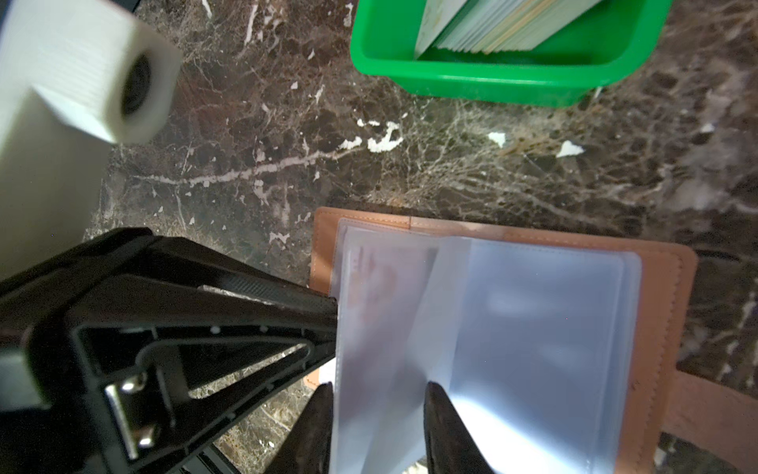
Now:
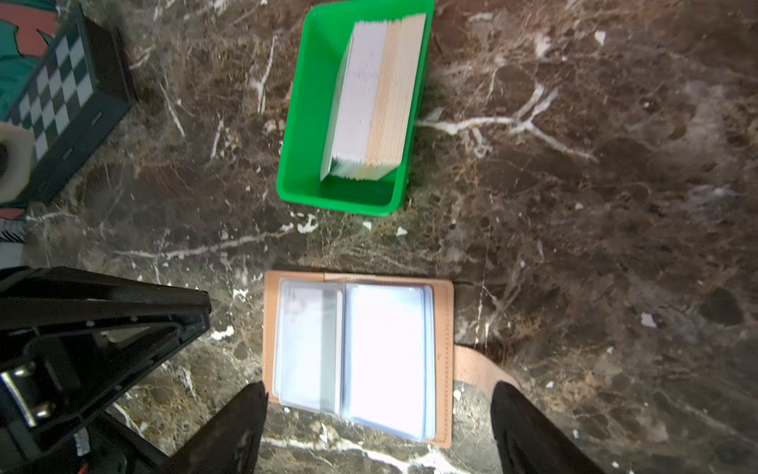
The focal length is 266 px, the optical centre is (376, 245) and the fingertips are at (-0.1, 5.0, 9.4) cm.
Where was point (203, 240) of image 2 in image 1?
[233, 163]
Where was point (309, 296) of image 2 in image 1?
[386, 252]
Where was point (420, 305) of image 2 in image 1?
[614, 290]
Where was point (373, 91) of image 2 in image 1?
out of view
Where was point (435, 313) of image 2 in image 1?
[640, 306]
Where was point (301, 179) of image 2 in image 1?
[387, 51]
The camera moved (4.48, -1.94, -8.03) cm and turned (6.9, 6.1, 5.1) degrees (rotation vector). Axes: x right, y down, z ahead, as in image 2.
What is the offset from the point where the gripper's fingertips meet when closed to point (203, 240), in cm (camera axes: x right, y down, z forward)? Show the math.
Match in image 1: (233, 163)
Lens distortion: small, but non-square pixels can throw off triangulation
Depth ≈ 27.8 cm
Right of the camera = (x − centre x) × depth ÷ focal length = (203 − 376) × 27.8 ÷ 266 = -18.1 cm
Down from the camera = (y − centre y) × depth ÷ focal length = (240 − 245) × 27.8 ÷ 266 = -0.5 cm
From the fingertips = (right, down, depth) − fingertips = (-18.1, -0.5, 27.8) − (-0.1, 5.0, 9.4) = (-18.0, -5.5, 18.4) cm
Is that point where the fingertips would close? no
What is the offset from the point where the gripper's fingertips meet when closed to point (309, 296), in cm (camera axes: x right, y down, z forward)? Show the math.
Match in image 1: (386, 252)
Lens distortion: small
Without the rotation = (386, 252) rotated by (-6.9, -6.1, -5.1) degrees = (360, 285)
Disparity in x = 360 − 309 = 51 px
Pixels from centre = 360 − 376 = -16 px
Depth = (focal length × move right − pixels from centre × move ahead) ÷ disparity = (266 × 4.48 − (-16) × (-8.03)) ÷ 51 = (1191.68 − 128.48) ÷ 51 = 1063.2 ÷ 51 = 20.8 cm
Right of the camera ≈ -5.3 cm
Down from the camera ≈ 3.7 cm
From the fingertips = (right, down, depth) − fingertips = (-5.3, 3.7, 20.8) − (-0.1, 5.0, 9.4) = (-5.2, -1.3, 11.4) cm
Is that point where the fingertips would close? no
